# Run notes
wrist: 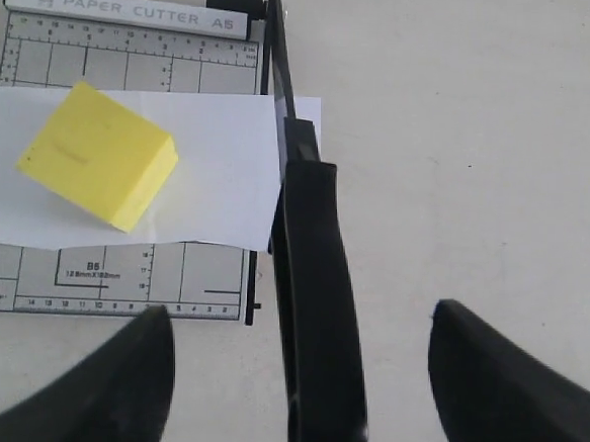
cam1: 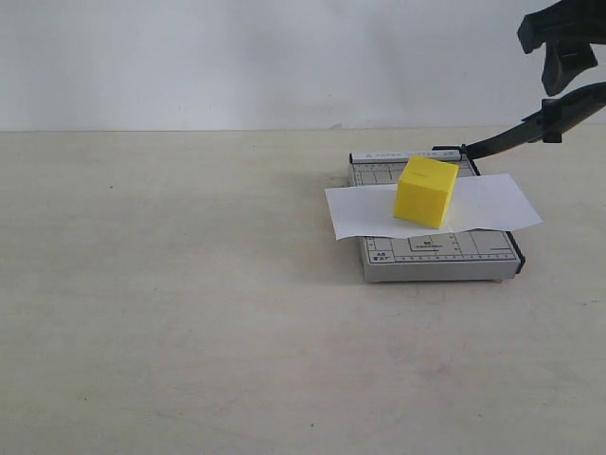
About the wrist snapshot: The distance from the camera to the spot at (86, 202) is 274 millimetres.
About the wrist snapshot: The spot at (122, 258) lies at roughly 330 millimetres from the camera.
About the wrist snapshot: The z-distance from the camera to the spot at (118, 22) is 348 millimetres.
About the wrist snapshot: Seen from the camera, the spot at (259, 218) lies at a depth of 345 millimetres.
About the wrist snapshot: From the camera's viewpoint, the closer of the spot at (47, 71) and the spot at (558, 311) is the spot at (47, 71).
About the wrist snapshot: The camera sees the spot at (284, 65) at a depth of 348 millimetres.
